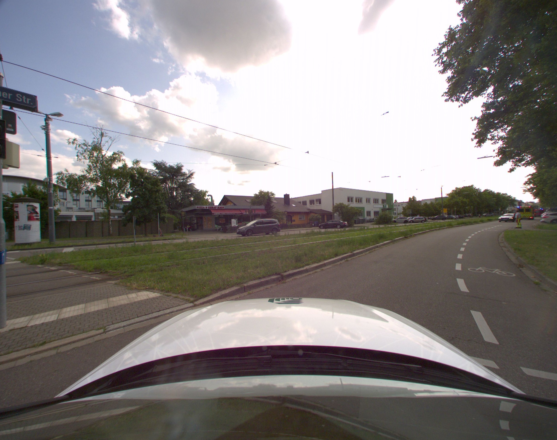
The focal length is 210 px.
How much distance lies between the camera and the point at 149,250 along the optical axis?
35.8 ft

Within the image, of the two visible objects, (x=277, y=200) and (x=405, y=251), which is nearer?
(x=405, y=251)

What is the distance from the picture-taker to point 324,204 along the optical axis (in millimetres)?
57310

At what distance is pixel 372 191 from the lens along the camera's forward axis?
62624mm

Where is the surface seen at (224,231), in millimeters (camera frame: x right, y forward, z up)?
(-8428, 30306, -1791)

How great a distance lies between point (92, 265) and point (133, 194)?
68.2 feet

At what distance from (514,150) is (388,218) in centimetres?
3370

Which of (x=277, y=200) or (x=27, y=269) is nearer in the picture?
(x=27, y=269)

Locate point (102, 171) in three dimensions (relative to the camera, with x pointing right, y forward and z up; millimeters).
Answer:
(-22023, 25518, 5747)

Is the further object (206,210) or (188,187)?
(188,187)

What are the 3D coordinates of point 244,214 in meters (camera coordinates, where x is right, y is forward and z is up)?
(-6.63, 36.37, 0.77)

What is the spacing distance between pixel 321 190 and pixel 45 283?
184 ft

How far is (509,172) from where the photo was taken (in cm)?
1571

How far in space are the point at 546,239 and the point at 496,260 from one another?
5865 mm

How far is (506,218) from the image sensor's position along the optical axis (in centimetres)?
3592

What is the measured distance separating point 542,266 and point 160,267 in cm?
1085

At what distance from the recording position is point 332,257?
7.15m

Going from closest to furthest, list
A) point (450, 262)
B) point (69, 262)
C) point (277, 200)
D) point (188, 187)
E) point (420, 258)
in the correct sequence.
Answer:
point (450, 262) → point (420, 258) → point (69, 262) → point (277, 200) → point (188, 187)

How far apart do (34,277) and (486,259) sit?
46.6 ft

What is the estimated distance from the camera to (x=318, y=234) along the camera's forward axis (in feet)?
63.2

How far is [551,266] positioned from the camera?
541 centimetres

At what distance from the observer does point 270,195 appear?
3974 centimetres

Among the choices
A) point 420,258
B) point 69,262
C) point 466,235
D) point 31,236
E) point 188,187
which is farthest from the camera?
point 188,187
